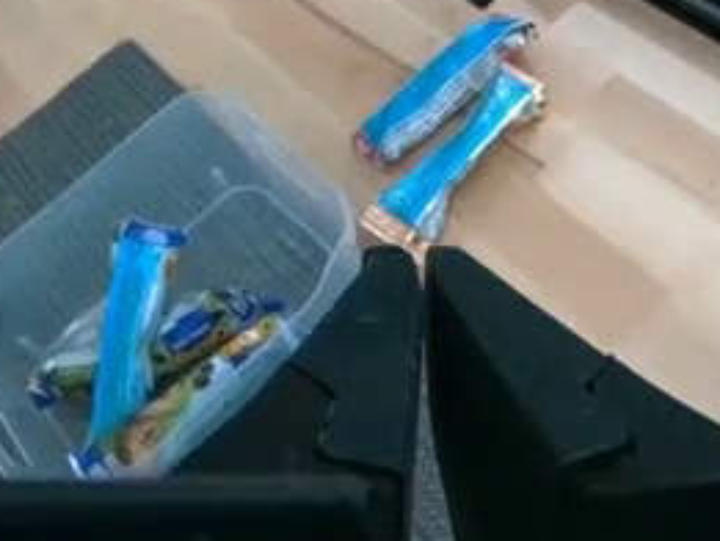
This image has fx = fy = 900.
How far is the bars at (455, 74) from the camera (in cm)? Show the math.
True size ≈ 12.0 cm
Edges: (371, 154), (515, 18)
Size in pixels = √((515 − 371)² + (154 − 18)²) = 198 px
Depth = focal length × true size ÷ size in pixels = 900 × 12.0 ÷ 198 = 54.5 cm
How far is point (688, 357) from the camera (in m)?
0.428
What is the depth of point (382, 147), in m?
0.521
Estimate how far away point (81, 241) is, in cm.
49.9
